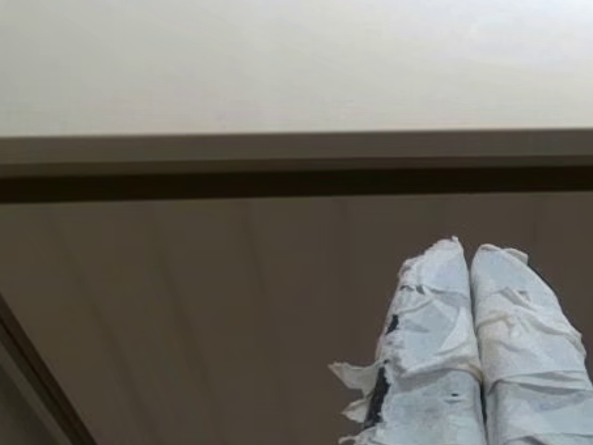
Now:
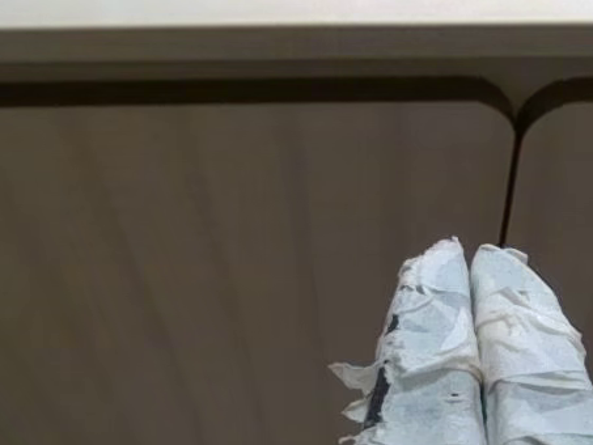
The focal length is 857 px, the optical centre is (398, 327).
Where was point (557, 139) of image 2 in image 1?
out of view
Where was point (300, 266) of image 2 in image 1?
[585, 323]
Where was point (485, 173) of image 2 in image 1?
out of view
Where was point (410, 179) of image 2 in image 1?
out of view
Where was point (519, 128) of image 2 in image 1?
out of view
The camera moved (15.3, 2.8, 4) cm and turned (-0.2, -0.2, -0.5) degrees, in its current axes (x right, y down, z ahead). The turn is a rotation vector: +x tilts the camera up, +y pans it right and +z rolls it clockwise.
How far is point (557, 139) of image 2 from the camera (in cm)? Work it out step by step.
Same point in image 1: out of view, so can't triangulate
Depth by eye: about 36.1 cm
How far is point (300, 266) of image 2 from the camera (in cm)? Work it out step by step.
Same point in image 1: (585, 323)
Lens distortion: small
Without the rotation = (585, 323) rotated by (0.2, 0.2, 0.5) degrees = (588, 322)
Shift in x = 588 - 300 = 288 px
Pixels from centre = 588 - 398 = 190 px
Depth = (focal length * move right - pixels from centre * move ahead) / shift = (857 * 15.3 - 190 * 4) / 288 = (13112.1 - 760) / 288 = 12352.1 / 288 = 42.9 cm
